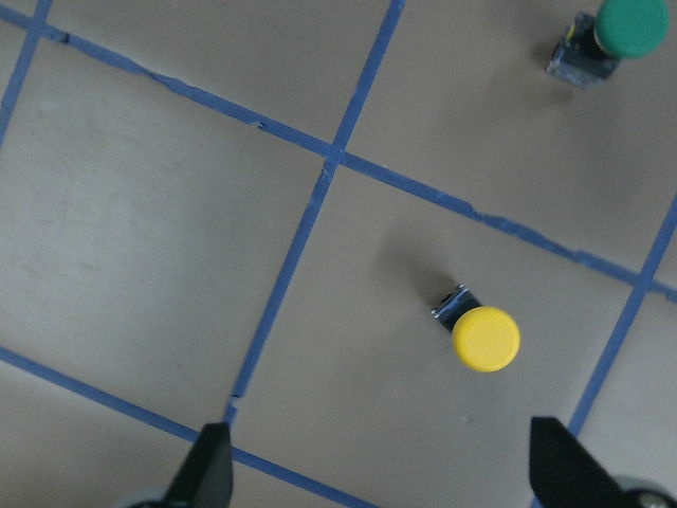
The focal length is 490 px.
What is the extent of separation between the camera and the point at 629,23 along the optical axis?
26.5cm

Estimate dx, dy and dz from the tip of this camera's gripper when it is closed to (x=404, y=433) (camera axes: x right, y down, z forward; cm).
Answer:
(3.7, 7.8, 21.2)

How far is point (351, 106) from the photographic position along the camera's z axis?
1.156 feet

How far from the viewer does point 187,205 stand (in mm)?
365

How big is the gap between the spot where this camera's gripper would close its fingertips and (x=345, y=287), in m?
0.207

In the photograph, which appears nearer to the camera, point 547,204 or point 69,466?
point 547,204

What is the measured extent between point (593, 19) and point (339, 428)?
12.86 inches

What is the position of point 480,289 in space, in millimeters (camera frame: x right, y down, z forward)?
(102, 26, 359)

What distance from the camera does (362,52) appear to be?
1.144ft

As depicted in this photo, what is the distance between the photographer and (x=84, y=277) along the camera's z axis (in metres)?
0.374

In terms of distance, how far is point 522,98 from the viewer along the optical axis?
34.6 centimetres

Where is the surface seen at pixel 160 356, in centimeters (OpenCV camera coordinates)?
(-13.8, 7.8, 37.7)

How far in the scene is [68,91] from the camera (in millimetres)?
362

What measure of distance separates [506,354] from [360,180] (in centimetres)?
15.6

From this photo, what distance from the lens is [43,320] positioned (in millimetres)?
379

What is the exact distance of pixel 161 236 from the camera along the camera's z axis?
368 millimetres

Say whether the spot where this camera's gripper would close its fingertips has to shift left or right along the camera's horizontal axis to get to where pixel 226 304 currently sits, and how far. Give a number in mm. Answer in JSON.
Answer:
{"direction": "left", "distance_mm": 97}

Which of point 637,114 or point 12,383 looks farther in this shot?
point 12,383

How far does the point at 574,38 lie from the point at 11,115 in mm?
399

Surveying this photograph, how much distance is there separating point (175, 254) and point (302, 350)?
0.119 meters

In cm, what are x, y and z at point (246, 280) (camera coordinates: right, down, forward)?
(-7.0, 2.0, 36.8)

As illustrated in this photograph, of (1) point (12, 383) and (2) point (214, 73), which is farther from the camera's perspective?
(1) point (12, 383)

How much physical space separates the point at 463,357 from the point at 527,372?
0.344 ft

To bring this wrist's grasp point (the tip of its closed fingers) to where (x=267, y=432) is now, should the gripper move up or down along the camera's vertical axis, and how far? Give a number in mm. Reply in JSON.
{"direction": "down", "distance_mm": 79}
